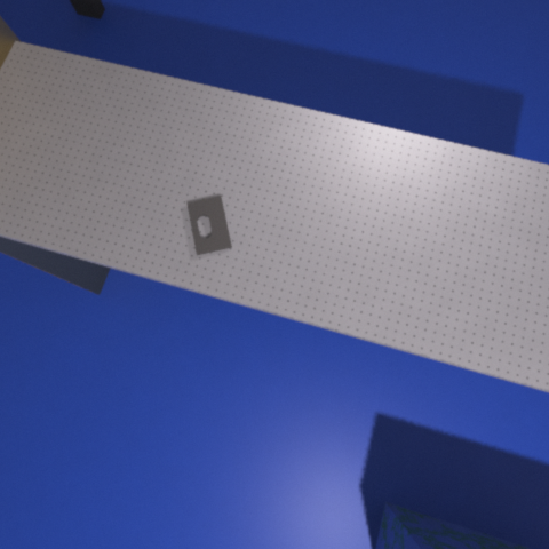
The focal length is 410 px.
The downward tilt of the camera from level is 75 degrees.
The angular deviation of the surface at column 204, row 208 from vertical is 88 degrees.
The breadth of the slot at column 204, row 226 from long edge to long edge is 3 centimetres.
